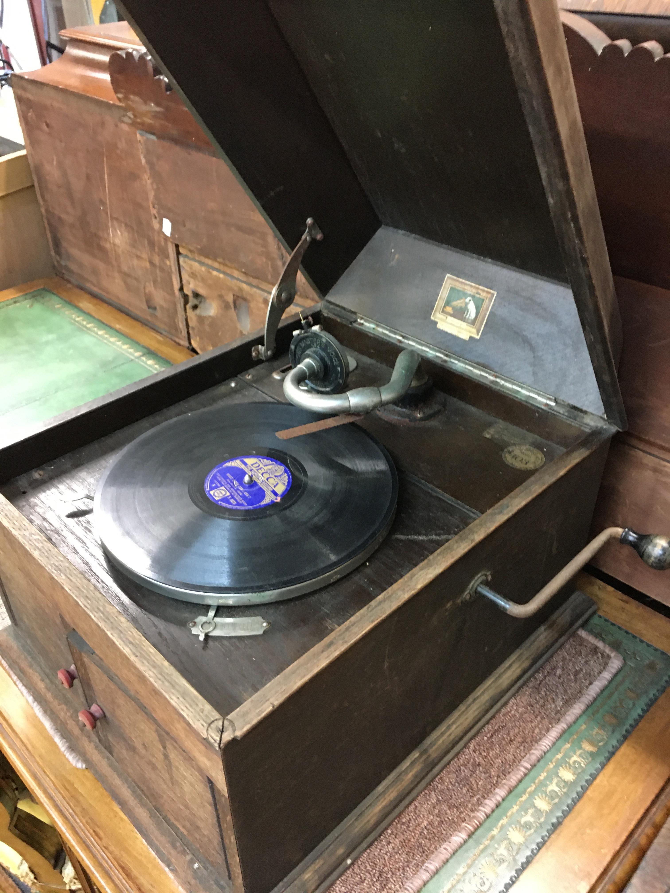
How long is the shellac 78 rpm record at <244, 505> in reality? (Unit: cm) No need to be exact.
Around 25 centimetres, longest side.
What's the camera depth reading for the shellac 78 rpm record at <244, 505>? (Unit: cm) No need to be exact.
The camera is 79 centimetres from the shellac 78 rpm record at <244, 505>.
